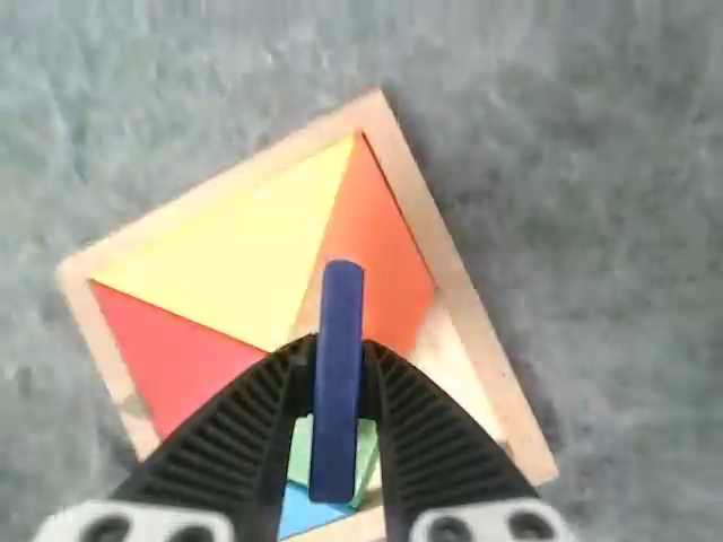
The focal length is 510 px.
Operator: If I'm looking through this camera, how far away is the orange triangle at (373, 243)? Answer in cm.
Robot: 14.9 cm
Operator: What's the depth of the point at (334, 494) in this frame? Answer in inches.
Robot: 4.3 in
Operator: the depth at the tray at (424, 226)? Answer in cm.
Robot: 14.6 cm
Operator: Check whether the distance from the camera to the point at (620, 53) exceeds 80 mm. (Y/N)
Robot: Y
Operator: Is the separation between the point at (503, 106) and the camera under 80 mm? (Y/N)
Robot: N
